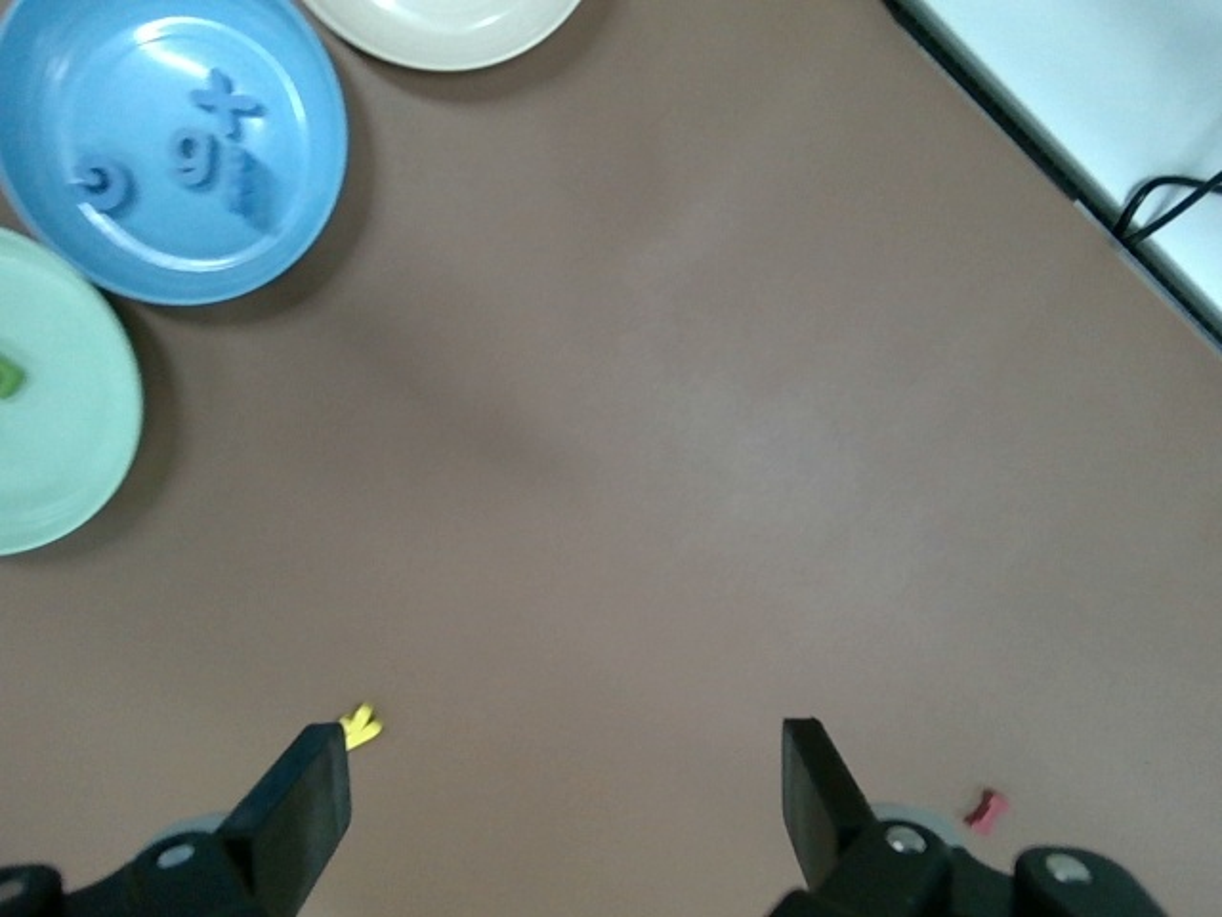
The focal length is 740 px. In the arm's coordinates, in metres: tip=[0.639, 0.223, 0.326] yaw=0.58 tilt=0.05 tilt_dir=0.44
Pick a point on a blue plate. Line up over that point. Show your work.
Blue plate: at (176, 132)
Spot straight below the gripper: (567, 490)
Offset right in the picture: about -0.228 m
Offset up in the picture: about 0.223 m
Picture right, in the arm's axes = (cos(yaw), sin(yaw)) = (cos(0.58), sin(0.58)) = (0.836, 0.548)
Picture up, in the arm's axes = (-sin(yaw), cos(yaw)) = (-0.548, 0.836)
Move = offset right * picture right + offset up * picture up = -0.228 * (0.836, 0.548) + 0.223 * (-0.548, 0.836) = (-0.313, 0.061) m
Target = tip + move = (0.639, 0.223) + (-0.313, 0.061) = (0.326, 0.284) m
Length of the move = sqrt((-0.313)^2 + 0.061^2) = 0.319 m
Lined up before the move (within 0.02 m)? 0.319 >= 0.02, so no
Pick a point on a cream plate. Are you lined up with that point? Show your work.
Cream plate: at (413, 33)
Spot straight below the gripper: (567, 490)
Offset right in the picture: about -0.088 m
Offset up in the picture: about 0.282 m
Picture right, in the arm's axes = (cos(yaw), sin(yaw)) = (cos(0.58), sin(0.58)) = (0.836, 0.548)
Picture up, in the arm's axes = (-sin(yaw), cos(yaw)) = (-0.548, 0.836)
Move = offset right * picture right + offset up * picture up = -0.088 * (0.836, 0.548) + 0.282 * (-0.548, 0.836) = (-0.228, 0.188) m
Target = tip + move = (0.639, 0.223) + (-0.228, 0.188) = (0.411, 0.411) m
Length of the move = sqrt((-0.228)^2 + 0.188^2) = 0.296 m
Lined up (within 0.02 m)? 0.296 >= 0.02, so no
